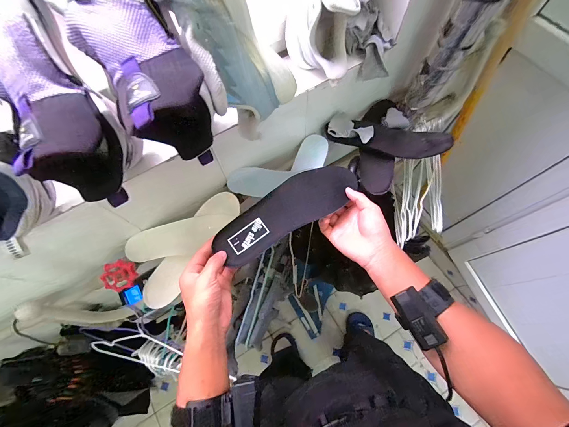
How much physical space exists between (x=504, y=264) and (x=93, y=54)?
1345 millimetres

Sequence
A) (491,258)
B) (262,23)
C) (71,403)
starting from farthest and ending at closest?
1. (491,258)
2. (71,403)
3. (262,23)

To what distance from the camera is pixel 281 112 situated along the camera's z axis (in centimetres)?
55.7

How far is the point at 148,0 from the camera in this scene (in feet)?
0.961

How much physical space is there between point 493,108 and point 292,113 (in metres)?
0.677

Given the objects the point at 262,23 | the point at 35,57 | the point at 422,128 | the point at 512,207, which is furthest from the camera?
the point at 512,207

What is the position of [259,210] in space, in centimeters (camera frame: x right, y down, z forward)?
(-4.1, -0.5, 42.5)

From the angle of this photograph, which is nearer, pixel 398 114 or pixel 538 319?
pixel 398 114

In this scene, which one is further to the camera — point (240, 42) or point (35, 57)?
point (240, 42)

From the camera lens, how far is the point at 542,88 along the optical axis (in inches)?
26.02

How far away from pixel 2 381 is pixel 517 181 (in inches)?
58.58

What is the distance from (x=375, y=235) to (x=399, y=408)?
225 millimetres

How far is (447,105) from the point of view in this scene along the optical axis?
31.95 inches

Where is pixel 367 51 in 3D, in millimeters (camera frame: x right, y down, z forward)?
(149, -292, 477)

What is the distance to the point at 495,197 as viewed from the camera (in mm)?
964

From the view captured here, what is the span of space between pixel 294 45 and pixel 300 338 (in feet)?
3.880

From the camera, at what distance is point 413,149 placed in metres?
0.551

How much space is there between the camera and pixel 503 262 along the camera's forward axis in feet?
3.377

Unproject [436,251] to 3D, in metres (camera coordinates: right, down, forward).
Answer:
(0.770, 0.190, 1.339)

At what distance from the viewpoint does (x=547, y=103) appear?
669mm

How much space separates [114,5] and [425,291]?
0.484 meters

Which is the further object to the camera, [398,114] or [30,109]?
[398,114]

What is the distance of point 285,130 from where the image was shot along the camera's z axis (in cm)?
57.4
